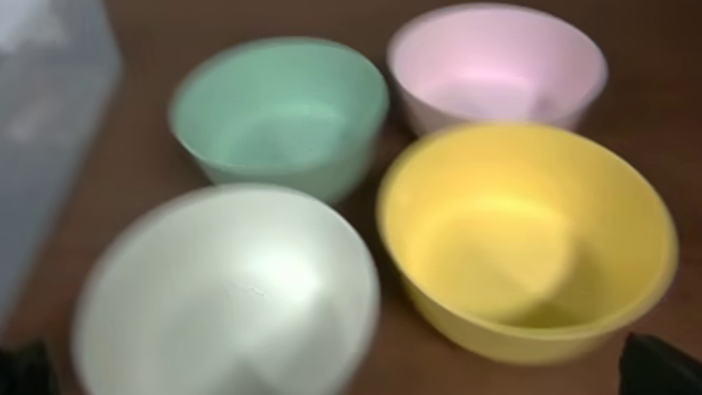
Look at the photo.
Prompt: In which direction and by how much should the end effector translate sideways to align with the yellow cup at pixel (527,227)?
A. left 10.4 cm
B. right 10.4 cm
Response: B. right 10.4 cm

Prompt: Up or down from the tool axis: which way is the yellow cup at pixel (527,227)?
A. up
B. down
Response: B. down

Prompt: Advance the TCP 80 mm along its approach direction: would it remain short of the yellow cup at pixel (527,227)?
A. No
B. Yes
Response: B. Yes

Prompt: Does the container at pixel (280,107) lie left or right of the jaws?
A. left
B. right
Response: A. left

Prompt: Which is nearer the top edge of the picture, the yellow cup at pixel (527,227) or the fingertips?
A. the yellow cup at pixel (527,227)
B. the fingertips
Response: A. the yellow cup at pixel (527,227)

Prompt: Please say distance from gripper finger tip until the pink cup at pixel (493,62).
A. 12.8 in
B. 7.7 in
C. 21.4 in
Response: A. 12.8 in

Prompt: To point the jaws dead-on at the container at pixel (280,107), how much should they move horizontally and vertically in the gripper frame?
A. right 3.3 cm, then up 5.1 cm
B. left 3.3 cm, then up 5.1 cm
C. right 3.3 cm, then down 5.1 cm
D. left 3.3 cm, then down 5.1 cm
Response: D. left 3.3 cm, then down 5.1 cm

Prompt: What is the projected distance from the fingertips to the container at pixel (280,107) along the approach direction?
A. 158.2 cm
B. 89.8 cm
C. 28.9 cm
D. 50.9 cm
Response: C. 28.9 cm

